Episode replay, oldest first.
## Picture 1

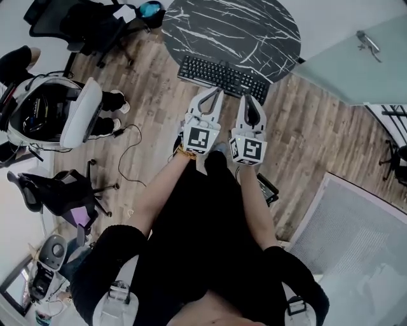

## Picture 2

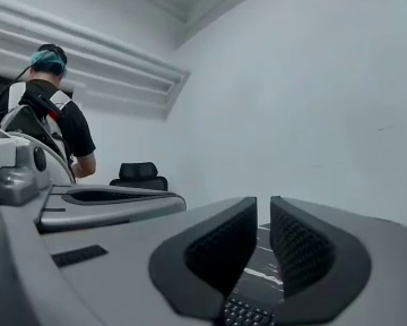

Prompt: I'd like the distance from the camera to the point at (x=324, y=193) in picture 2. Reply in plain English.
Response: The point at (x=324, y=193) in picture 2 sits about 79.8 cm away.

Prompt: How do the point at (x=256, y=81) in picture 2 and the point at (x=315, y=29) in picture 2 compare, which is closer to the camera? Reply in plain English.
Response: The point at (x=315, y=29) in picture 2 is in front.

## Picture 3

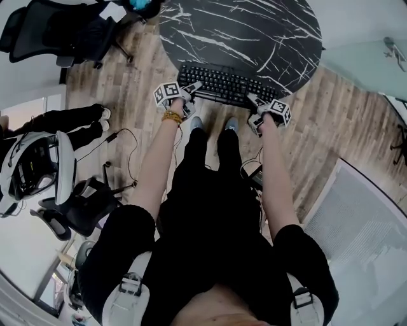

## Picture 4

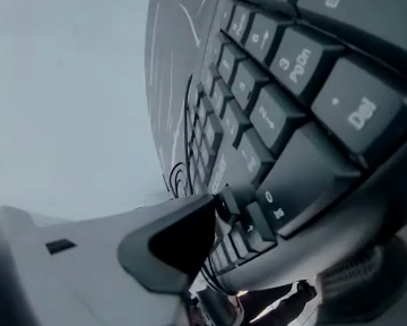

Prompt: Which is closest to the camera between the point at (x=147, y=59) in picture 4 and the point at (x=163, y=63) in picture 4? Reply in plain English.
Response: Pretty sure it's the point at (x=163, y=63) in picture 4.

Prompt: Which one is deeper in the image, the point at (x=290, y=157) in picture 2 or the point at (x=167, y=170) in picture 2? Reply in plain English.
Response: The point at (x=167, y=170) in picture 2, it's more distant.

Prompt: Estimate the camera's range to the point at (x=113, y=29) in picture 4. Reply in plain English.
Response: 54.5 cm, roughly.

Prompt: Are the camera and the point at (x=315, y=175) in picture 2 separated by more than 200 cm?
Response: no

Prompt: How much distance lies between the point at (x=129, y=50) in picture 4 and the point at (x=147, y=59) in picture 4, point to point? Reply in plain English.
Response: The distance is about 20.8 cm.

